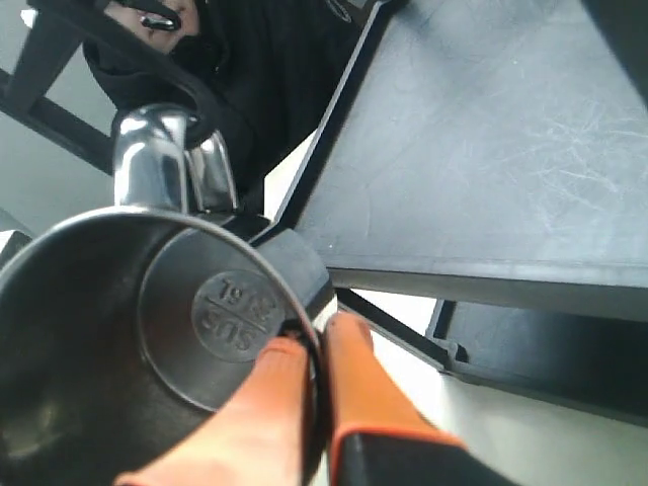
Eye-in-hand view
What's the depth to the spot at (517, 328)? I'd estimate 327 mm.
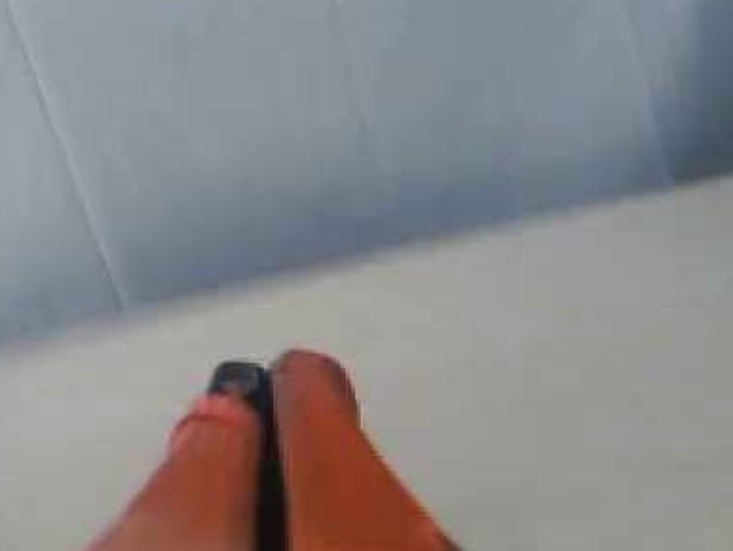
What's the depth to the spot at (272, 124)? I'd estimate 709 mm.
